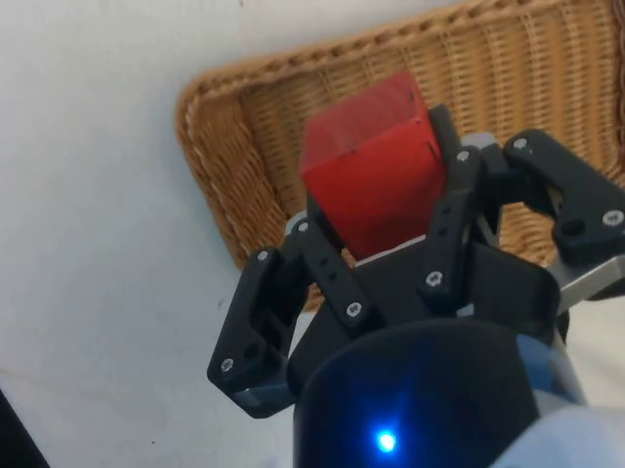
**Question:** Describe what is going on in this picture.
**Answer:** A black robotic gripper with a glowing blue light is holding a red block above a woven wicker basket. The basket sits on a pale surface.

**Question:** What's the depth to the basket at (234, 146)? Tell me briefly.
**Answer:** Estimated at 15.2 inches.

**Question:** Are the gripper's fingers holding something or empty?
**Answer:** Holding something

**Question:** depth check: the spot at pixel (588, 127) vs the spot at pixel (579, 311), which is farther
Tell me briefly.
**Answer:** That would be the spot at pixel (579, 311).

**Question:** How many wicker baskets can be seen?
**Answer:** There is one wicker basket.

